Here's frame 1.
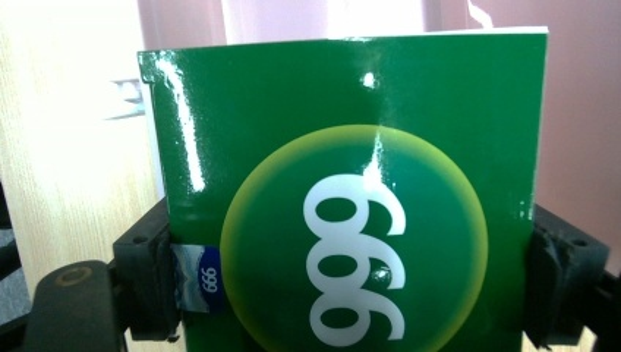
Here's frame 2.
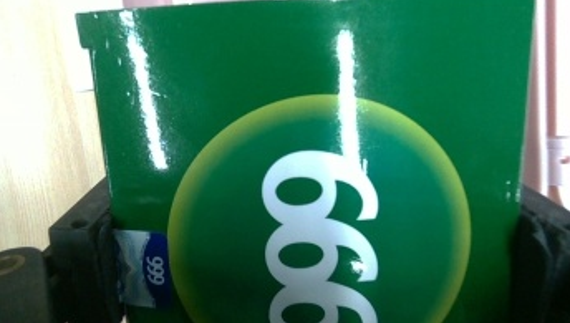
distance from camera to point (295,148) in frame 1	65 mm
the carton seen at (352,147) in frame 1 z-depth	64 mm
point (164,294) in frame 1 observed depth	70 mm
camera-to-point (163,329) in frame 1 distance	70 mm
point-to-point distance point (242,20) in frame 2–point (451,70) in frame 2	37 mm
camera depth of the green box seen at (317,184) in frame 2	66 mm
